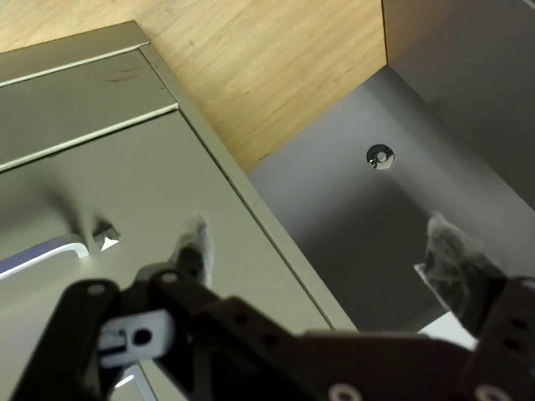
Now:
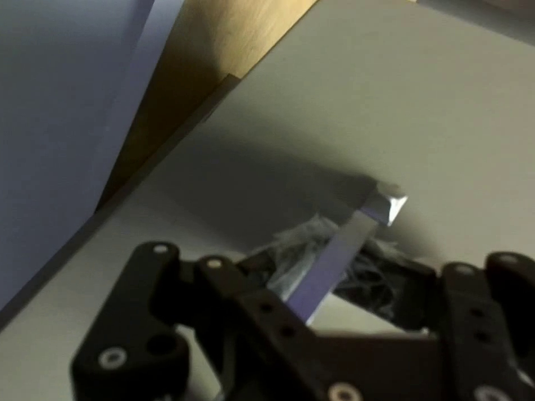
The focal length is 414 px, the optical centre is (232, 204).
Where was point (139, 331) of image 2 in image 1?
on the gripper
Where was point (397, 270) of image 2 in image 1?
on the gripper
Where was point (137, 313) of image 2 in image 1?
on the gripper
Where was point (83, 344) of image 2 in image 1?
on the gripper
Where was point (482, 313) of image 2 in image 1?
on the gripper
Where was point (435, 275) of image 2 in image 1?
on the gripper
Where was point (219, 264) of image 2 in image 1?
on the gripper
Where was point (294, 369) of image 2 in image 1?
on the gripper
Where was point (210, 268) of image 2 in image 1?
on the gripper
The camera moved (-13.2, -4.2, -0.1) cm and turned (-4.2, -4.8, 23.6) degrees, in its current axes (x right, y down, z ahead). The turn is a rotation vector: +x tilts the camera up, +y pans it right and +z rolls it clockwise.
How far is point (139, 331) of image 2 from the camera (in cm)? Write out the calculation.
Match in image 1: it moves with the camera, so can't triangulate
Depth ≈ 9.3 cm
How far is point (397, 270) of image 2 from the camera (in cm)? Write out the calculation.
Match in image 1: it moves with the camera, so can't triangulate
Depth ≈ 12.3 cm
